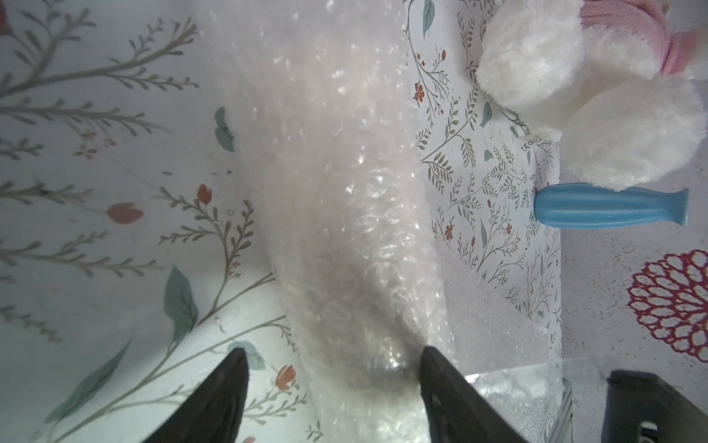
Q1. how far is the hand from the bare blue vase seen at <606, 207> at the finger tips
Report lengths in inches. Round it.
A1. The bare blue vase seen at <606, 207> is located 16 inches from the end effector's fingertips.

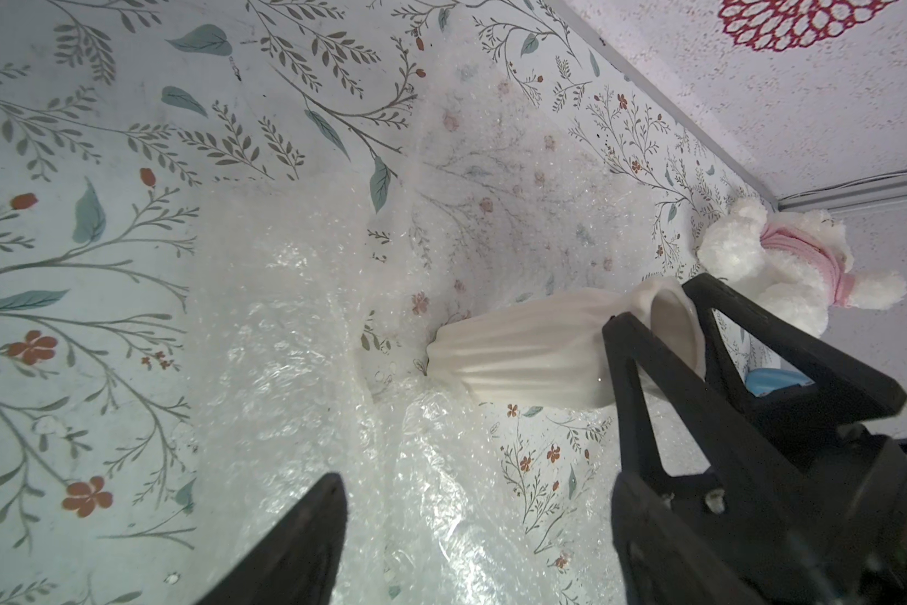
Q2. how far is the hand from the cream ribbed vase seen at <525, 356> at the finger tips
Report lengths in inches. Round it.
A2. The cream ribbed vase seen at <525, 356> is located 4 inches from the end effector's fingertips.

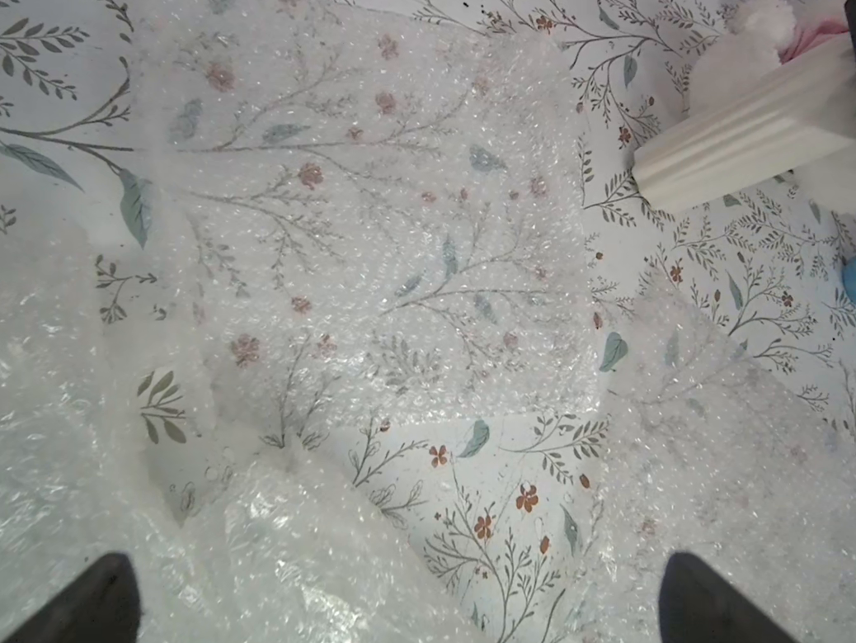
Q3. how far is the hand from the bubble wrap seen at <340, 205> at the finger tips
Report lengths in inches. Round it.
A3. The bubble wrap seen at <340, 205> is located 10 inches from the end effector's fingertips.

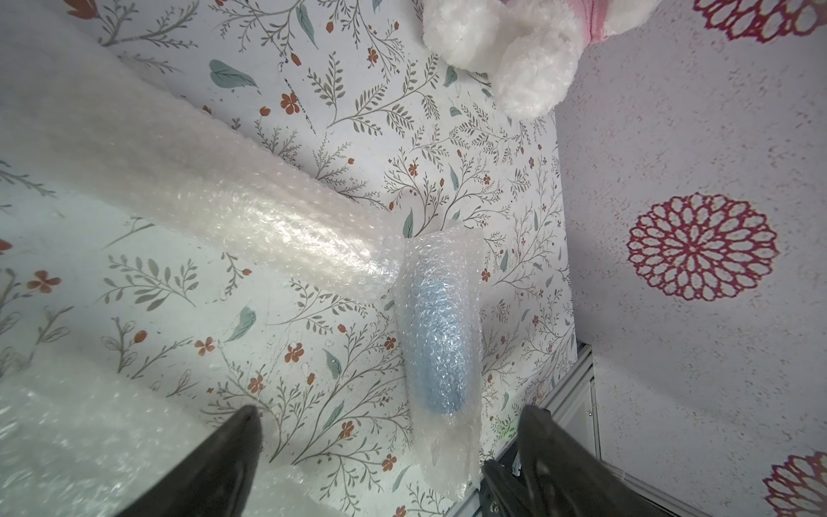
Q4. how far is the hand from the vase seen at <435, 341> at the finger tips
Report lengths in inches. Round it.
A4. The vase seen at <435, 341> is located 8 inches from the end effector's fingertips.

